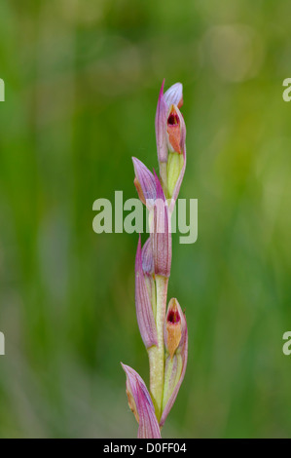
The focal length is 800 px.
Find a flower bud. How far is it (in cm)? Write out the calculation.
Location: (173, 356)
Edges: (161, 426), (176, 299)
Size in the image = sqrt((176 - 161)^2 + (426 - 299)^2) = 128 px
True size: about 3.5 cm
Distance from the camera = focal length * true size / size in the image = 800 * 3.5 / 128 = 21.9 cm
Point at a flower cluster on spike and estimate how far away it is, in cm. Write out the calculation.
Location: (157, 274)
Edges: (151, 438), (163, 84)
Size in the image = sqrt((163 - 151)^2 + (438 - 84)^2) = 354 px
True size: about 9.7 cm
Distance from the camera = focal length * true size / size in the image = 800 * 9.7 / 354 = 21.9 cm
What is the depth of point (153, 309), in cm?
22.1
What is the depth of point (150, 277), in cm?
22.3
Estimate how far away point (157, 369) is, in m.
0.215
